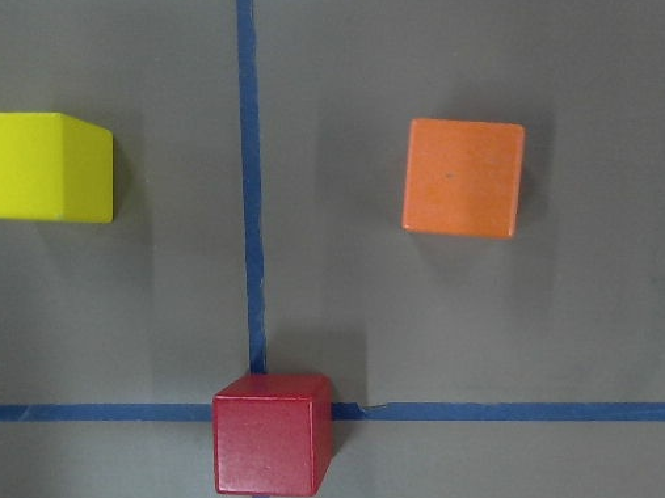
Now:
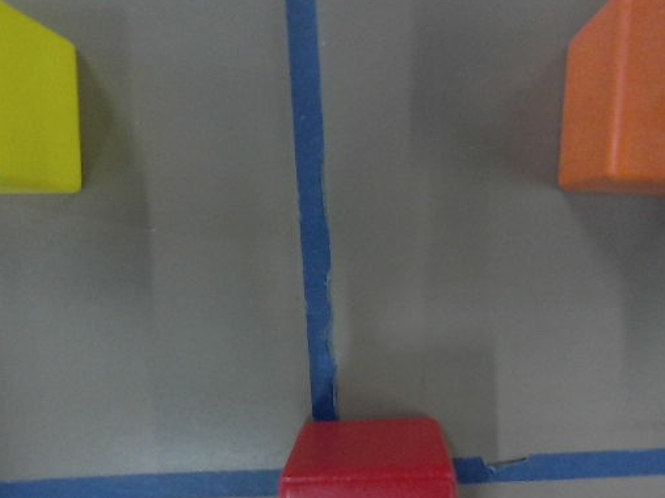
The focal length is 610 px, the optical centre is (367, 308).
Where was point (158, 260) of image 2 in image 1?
[157, 266]
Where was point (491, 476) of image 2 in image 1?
[363, 415]
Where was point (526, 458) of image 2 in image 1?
[386, 404]
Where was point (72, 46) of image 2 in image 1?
[111, 133]
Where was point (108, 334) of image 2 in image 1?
[124, 312]
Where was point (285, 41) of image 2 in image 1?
[239, 133]
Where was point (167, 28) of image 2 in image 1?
[168, 123]
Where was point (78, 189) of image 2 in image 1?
[110, 220]
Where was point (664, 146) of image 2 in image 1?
[432, 211]
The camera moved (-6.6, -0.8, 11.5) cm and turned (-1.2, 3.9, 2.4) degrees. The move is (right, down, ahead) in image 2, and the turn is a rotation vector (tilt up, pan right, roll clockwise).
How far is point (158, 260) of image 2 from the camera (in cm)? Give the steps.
Same point in image 1: (157, 266)
Lens distortion: small
Without the rotation = (157, 266) rotated by (1.2, -3.9, -2.4) degrees = (107, 262)
Parallax in x = 107 − 158 = -51 px
Pixels from centre = 107 − 367 = -260 px
Depth = (focal length × move right − pixels from centre × move ahead) ÷ parallax = (610 × (-6.6) − (-260) × 11.5) ÷ (-51) = (-4026 − (-2990)) ÷ (-51) = -1036 ÷ (-51) = 20.3 cm
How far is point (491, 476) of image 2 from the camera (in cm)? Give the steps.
Same point in image 1: (363, 415)
Lens distortion: small
Without the rotation = (363, 415) rotated by (1.2, -3.9, -2.4) degrees = (326, 403)
Parallax in x = 326 − 491 = -165 px
Pixels from centre = 326 − 367 = -41 px
Depth = (focal length × move right − pixels from centre × move ahead) ÷ parallax = (610 × (-6.6) − (-41) × 11.5) ÷ (-165) = (-4026 − (-471.5)) ÷ (-165) = -3554.5 ÷ (-165) = 21.5 cm
